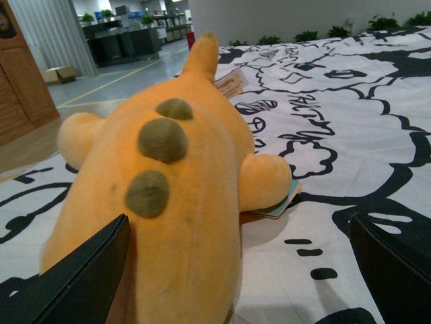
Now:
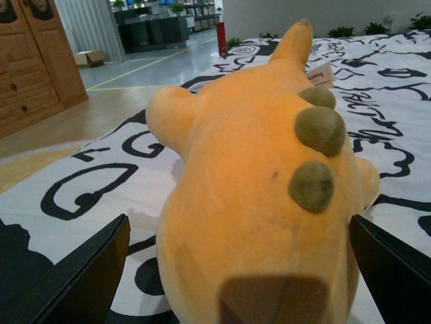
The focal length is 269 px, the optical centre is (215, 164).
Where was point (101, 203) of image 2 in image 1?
[32, 225]
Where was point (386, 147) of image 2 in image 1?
[314, 147]
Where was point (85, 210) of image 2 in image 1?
[14, 234]
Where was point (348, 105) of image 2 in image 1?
[293, 108]
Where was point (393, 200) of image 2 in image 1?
[314, 198]
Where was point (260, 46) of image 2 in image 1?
[221, 55]
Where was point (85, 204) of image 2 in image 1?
[16, 228]
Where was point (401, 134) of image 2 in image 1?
[333, 133]
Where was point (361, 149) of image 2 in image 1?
[293, 150]
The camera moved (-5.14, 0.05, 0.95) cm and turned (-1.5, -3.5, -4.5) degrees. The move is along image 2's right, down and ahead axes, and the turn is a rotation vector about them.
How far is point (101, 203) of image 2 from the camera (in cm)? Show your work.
Same point in image 1: (32, 225)
Lens distortion: small
With the camera's turn undone = (32, 225) rotated by (1.5, 3.5, 4.5) degrees = (52, 202)
Parallax in x = 52 - 101 = -49 px
Pixels from centre = 52 - 215 = -163 px
Depth = (focal length * move right - pixels from centre * move ahead) / parallax = (269 * (-5.14) - (-163) * 0.95) / (-49) = (-1382.66 - (-154.85)) / (-49) = -1227.81 / (-49) = 25.1 cm
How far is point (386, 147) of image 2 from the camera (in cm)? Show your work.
Same point in image 1: (314, 147)
Lens distortion: small
With the camera's turn undone = (314, 147) rotated by (1.5, 3.5, 4.5) degrees = (335, 148)
Parallax in x = 335 - 386 = -51 px
Pixels from centre = 335 - 215 = 120 px
Depth = (focal length * move right - pixels from centre * move ahead) / parallax = (269 * (-5.14) - 120 * 0.95) / (-51) = (-1382.66 - 114) / (-51) = -1496.66 / (-51) = 29.3 cm
